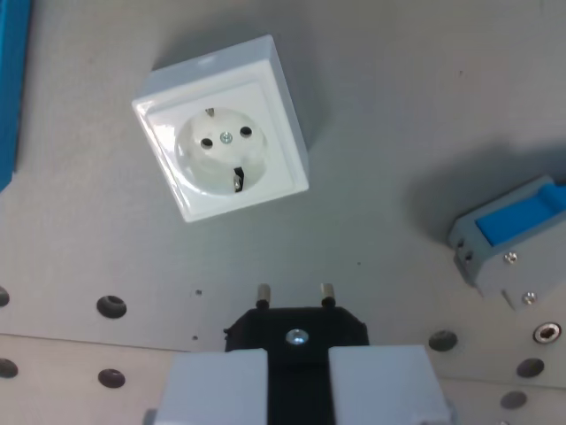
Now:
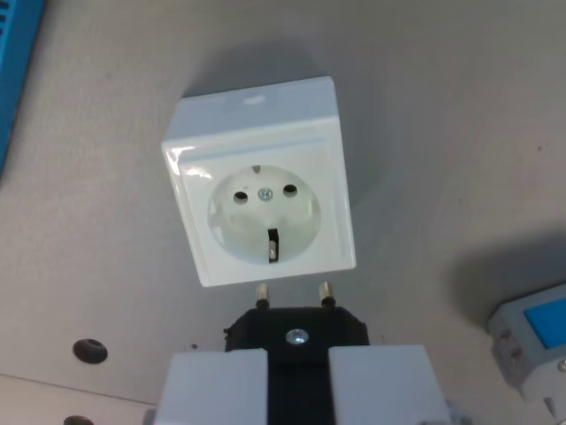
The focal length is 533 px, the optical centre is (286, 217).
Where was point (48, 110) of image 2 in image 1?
[45, 97]
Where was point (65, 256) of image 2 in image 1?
[78, 223]
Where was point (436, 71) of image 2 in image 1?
[358, 18]
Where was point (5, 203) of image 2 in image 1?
[23, 182]
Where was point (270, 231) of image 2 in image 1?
[235, 169]
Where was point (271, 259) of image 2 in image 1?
[236, 190]
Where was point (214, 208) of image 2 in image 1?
[182, 151]
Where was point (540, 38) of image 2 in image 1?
out of view
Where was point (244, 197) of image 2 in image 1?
[210, 143]
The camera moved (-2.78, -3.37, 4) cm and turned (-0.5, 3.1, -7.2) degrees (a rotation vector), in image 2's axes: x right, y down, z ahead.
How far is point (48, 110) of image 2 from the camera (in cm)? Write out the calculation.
Same point in image 1: (45, 97)
Lens distortion: small
Corrected for the turn = (45, 97) rotated by (0.5, -3.1, 7.2) degrees = (27, 57)
Parallax in y = 57 - 110 = -53 px
Pixels from centre = 57 - 217 = -160 px
Depth = (focal length * move down - pixels from centre * move ahead) / parallax = (533 * (-3.37) - (-160) * 4) / (-53) = (-1796.21 - (-640)) / (-53) = -1156.21 / (-53) = 21.8 cm
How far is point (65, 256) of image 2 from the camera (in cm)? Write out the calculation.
Same point in image 1: (78, 223)
Lens distortion: small
Corrected for the turn = (78, 223) rotated by (0.5, -3.1, 7.2) degrees = (45, 190)
Parallax in y = 190 - 256 = -66 px
Pixels from centre = 190 - 217 = -27 px
Depth = (focal length * move down - pixels from centre * move ahead) / parallax = (533 * (-3.37) - (-27) * 4) / (-66) = (-1796.21 - (-108)) / (-66) = -1688.21 / (-66) = 25.6 cm
